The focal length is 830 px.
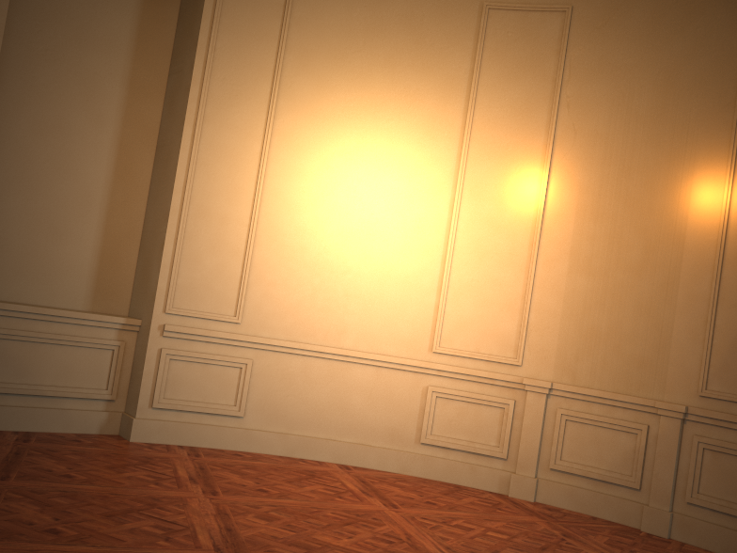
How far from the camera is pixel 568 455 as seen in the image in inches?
237

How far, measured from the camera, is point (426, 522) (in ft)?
16.3

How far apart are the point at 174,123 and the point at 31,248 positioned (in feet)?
4.63

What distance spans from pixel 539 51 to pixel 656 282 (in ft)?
6.75

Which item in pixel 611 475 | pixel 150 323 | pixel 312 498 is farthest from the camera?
pixel 150 323

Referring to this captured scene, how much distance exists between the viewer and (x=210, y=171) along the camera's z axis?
6.46 metres

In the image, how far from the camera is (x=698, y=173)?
18.7ft

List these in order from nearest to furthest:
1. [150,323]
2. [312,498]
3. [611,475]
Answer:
[312,498], [611,475], [150,323]

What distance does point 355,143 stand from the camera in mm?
6674

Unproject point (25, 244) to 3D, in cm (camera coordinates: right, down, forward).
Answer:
(-252, -23, 630)

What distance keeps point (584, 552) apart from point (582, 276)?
214cm

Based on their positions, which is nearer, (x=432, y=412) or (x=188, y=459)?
(x=188, y=459)

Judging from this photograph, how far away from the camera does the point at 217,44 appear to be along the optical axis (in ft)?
21.2

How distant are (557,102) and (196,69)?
9.07 ft

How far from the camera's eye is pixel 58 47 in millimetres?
6373

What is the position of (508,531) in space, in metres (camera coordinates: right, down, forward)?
(0.85, 1.55, 5.00)

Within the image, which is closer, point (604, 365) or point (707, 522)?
point (707, 522)

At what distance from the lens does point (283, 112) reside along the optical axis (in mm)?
6616

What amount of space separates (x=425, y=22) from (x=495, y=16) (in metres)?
0.57

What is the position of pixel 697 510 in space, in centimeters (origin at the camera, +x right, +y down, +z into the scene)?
(216, 154, 537)

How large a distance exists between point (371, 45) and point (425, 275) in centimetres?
189

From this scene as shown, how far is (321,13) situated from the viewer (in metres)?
6.69
